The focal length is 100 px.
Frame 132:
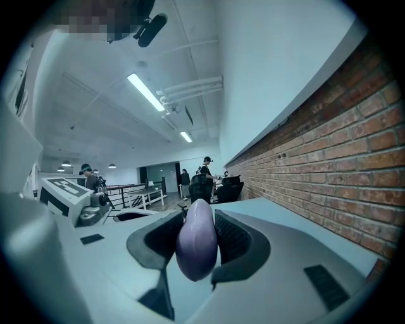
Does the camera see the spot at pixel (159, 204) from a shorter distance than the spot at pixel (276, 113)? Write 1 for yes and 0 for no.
0
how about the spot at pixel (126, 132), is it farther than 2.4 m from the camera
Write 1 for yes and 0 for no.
1
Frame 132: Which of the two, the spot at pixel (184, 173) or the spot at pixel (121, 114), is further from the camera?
The spot at pixel (184, 173)
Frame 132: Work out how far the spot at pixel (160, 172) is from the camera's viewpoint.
5.03 m
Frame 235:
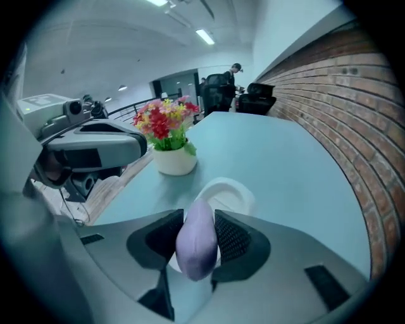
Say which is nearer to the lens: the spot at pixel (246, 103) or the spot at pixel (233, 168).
The spot at pixel (233, 168)
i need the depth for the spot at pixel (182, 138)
0.23 m
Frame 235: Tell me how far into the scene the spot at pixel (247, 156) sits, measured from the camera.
0.31 m
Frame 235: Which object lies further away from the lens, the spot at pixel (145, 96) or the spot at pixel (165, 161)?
The spot at pixel (145, 96)
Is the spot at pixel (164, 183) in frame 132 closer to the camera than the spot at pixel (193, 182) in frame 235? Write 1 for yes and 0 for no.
0
